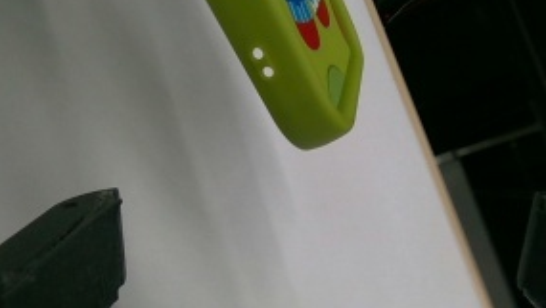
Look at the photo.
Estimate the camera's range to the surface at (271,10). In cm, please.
9.5 centimeters.
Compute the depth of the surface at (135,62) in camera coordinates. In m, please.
0.173 meters.
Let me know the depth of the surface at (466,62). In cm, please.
146.0 centimeters.
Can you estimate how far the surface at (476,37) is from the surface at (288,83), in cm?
156.8 centimeters.
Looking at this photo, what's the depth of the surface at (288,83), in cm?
10.1 centimeters.
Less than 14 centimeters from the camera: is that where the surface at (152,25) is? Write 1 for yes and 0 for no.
0
